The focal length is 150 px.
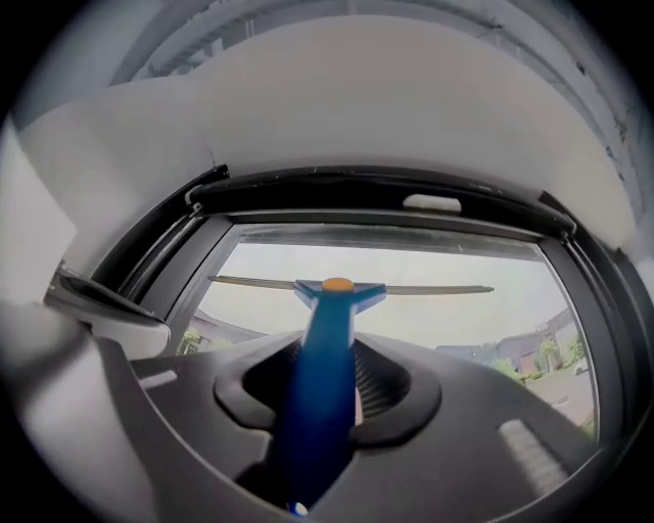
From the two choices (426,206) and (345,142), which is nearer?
(426,206)

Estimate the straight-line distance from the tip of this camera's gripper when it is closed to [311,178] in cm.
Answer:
16.9

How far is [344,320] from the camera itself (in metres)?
0.09

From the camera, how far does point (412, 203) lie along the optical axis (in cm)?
16.3

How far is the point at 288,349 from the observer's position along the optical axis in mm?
78

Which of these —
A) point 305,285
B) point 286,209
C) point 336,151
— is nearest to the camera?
point 305,285

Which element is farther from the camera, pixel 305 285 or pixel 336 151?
pixel 336 151

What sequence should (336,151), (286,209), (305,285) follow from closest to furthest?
1. (305,285)
2. (286,209)
3. (336,151)

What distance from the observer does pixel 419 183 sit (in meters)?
0.16

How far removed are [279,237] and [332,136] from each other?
21.8 centimetres

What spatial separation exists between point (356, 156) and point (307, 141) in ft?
0.33

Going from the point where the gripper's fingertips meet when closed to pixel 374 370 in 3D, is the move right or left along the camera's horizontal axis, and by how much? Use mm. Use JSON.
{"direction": "right", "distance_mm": 30}

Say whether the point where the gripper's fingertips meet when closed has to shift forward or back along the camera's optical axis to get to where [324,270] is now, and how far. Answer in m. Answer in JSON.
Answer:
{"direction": "forward", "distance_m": 0.100}

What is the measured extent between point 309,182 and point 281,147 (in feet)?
0.59

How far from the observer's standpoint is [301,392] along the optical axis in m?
0.06

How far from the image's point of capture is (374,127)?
222 millimetres

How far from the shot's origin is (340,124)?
8.95 inches

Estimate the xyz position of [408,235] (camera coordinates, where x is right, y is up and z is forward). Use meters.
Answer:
(0.136, 0.041, 0.248)

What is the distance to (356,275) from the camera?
19.9 cm

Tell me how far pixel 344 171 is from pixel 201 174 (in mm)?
337

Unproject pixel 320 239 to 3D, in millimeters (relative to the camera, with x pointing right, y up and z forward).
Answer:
(-15, 33, 262)

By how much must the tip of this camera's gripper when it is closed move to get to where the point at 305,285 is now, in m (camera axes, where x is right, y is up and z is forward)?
(-0.013, 0.031, 0.020)

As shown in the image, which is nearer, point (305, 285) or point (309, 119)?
point (305, 285)

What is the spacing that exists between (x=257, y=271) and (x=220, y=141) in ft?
1.05

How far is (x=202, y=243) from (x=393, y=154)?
397mm

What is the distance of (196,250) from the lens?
8.78 inches

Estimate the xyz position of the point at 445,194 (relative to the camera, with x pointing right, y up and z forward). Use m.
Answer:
(0.140, 0.078, 0.152)
